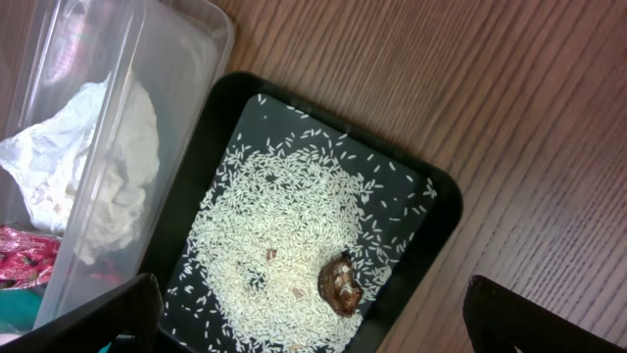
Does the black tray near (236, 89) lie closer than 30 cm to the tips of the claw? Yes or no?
yes
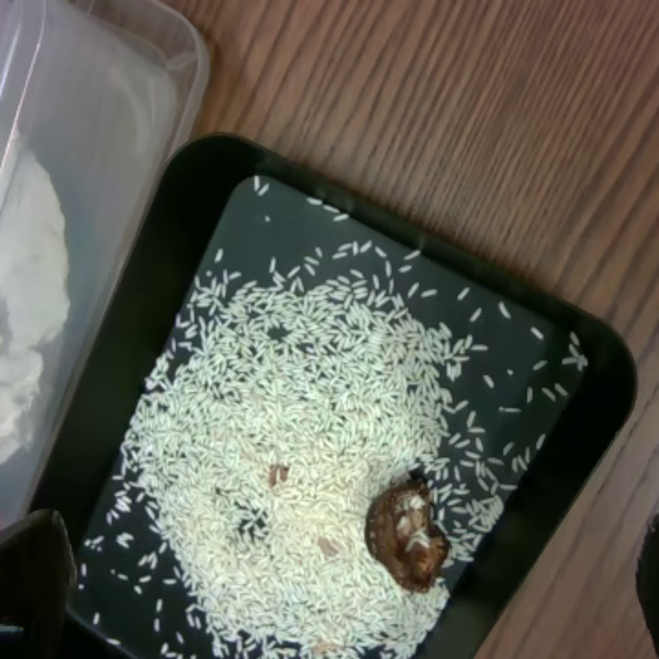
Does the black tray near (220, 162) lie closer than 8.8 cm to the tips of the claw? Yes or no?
no
